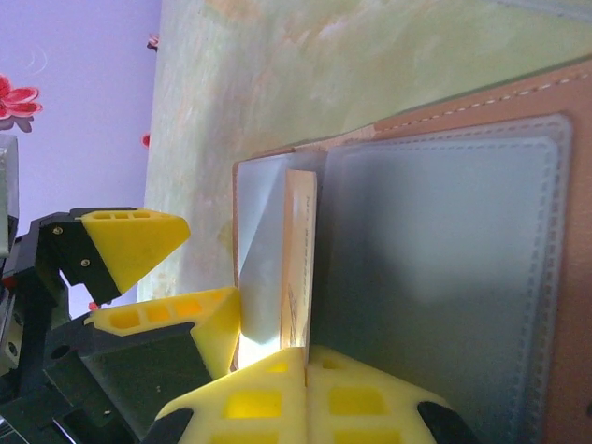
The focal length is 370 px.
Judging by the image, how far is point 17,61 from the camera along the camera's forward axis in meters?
0.561

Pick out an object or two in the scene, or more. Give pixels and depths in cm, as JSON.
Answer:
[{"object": "gold credit card", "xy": [297, 250], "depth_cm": 10.5}]

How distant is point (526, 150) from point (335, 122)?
0.216 feet

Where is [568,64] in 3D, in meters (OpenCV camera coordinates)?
(0.046, -0.027, 0.061)

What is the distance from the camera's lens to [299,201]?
0.341 ft

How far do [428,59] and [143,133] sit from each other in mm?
655

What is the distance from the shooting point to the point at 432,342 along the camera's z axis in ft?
0.261

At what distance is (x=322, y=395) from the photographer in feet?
0.220

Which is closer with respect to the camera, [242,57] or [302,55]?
[302,55]

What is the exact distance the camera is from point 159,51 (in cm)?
56.6

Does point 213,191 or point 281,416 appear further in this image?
point 213,191

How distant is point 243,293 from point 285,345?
1.87 inches

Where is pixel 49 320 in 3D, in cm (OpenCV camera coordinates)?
(-11.4, 4.6, 16.8)

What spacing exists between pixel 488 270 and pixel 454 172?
0.073 ft

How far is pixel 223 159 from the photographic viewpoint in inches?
9.01

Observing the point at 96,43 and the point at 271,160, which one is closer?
the point at 271,160

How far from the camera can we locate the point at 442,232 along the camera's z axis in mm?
80

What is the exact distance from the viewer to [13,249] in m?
0.188
